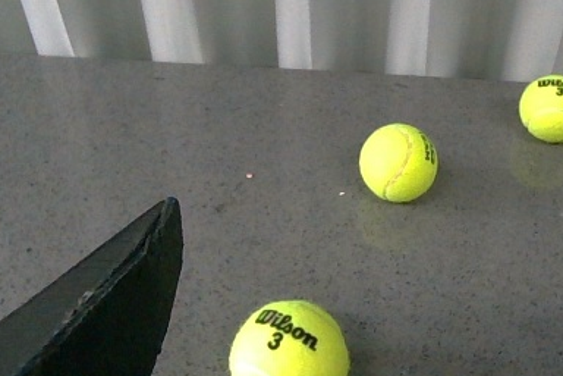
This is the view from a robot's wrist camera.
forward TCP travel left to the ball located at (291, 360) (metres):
0.12
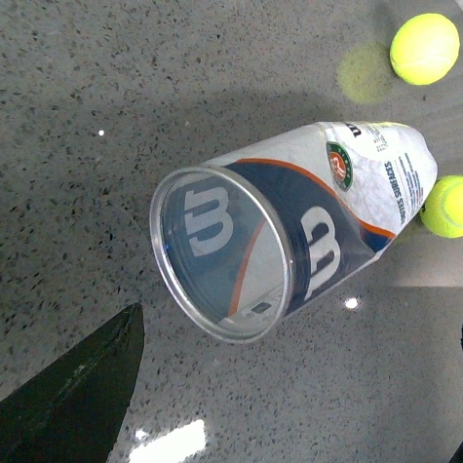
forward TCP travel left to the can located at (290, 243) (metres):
0.04
